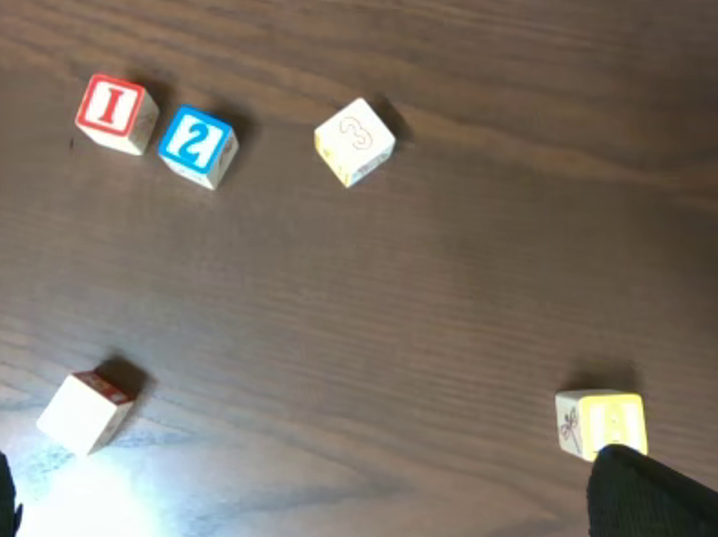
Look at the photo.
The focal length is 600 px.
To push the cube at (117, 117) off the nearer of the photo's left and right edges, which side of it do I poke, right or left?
right
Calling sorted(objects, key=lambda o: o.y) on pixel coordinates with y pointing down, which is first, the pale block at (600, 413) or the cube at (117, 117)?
the cube
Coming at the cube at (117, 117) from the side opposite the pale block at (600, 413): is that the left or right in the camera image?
left
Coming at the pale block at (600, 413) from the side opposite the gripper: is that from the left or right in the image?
right
